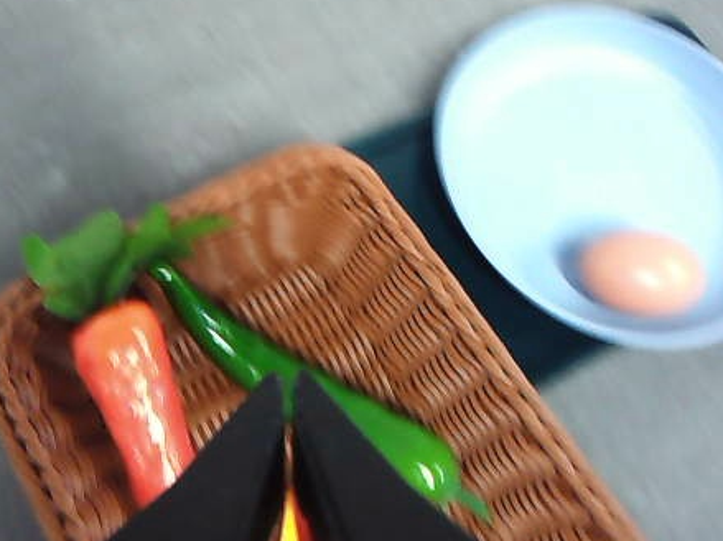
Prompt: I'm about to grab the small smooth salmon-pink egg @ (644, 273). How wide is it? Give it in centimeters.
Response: That'd be about 4.3 cm.

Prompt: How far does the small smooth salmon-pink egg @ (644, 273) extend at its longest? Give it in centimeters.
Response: close to 6.3 cm

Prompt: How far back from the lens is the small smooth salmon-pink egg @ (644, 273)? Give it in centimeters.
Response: Depth: 37.9 cm.

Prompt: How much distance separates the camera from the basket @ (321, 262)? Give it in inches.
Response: Estimated at 15.3 in.

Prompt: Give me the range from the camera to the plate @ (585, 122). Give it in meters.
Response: It's about 0.459 m away.

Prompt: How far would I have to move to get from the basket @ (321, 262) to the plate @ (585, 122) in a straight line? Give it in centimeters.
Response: Around 19.5 cm.

